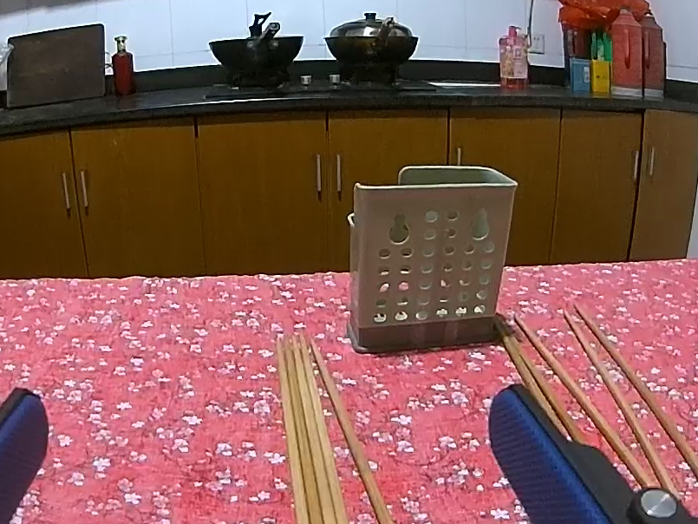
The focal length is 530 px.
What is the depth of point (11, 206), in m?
1.55
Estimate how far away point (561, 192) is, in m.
1.62
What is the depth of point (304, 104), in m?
1.50
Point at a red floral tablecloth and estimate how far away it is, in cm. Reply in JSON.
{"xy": [144, 375], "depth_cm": 41.5}
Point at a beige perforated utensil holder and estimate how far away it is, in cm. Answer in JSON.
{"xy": [432, 259], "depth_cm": 41.5}
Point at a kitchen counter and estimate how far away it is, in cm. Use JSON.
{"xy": [361, 97], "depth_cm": 149.9}
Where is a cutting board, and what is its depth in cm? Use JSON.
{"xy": [57, 67], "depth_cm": 190.3}
